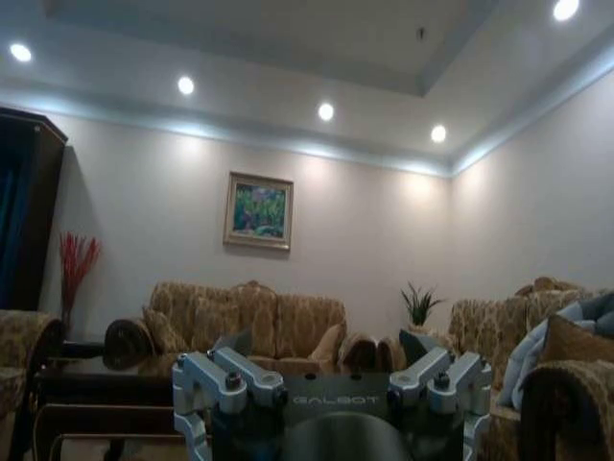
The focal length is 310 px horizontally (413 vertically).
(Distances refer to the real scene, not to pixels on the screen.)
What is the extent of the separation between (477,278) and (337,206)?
5.752 feet

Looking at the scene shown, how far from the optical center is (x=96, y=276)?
10.812ft

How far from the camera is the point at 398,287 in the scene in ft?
12.921

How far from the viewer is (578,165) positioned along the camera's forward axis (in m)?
2.605

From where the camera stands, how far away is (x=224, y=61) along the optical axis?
9.893ft

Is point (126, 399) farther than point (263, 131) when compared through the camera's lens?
No

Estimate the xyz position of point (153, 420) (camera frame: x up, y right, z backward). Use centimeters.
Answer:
(-64.0, -72.2, -141.9)

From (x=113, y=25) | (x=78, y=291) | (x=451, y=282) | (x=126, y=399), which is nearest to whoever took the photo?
(x=126, y=399)

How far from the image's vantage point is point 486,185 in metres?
3.618

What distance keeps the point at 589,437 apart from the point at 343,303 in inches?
108.00

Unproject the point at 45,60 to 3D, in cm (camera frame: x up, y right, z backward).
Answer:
(131.5, -269.1, -313.7)

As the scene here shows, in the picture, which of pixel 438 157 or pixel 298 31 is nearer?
pixel 298 31

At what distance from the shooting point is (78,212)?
3.359 m

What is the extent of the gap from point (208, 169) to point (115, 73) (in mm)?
1169

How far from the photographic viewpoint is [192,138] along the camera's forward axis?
3725 mm

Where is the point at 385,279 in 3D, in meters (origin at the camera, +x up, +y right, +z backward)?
(-0.418, 0.934, -3.922)

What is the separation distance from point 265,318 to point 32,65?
310.6 cm

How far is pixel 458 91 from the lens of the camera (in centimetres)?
318.6

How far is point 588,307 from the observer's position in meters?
1.458

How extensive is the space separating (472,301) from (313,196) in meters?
2.021

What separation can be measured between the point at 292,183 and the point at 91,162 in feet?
7.434

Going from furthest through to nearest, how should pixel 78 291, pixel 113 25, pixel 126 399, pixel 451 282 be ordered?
pixel 451 282
pixel 78 291
pixel 113 25
pixel 126 399

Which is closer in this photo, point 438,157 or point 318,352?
point 318,352
